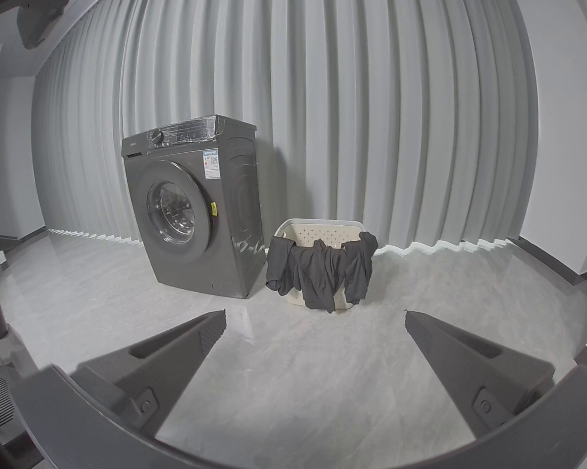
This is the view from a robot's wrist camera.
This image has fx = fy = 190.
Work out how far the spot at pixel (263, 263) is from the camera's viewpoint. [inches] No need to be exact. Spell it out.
forty-nine inches
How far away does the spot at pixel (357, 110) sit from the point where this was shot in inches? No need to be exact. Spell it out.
thirty-seven inches
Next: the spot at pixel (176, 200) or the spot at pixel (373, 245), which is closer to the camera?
the spot at pixel (373, 245)
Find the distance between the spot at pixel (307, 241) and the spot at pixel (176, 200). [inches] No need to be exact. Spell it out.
twenty-eight inches
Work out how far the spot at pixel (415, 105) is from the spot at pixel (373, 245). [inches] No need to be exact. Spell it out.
thirty-eight inches
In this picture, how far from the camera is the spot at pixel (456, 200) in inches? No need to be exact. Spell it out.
forty-three inches
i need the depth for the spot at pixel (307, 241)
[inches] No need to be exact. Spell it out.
forty inches
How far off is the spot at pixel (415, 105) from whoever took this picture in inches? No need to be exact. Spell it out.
thirty-five inches
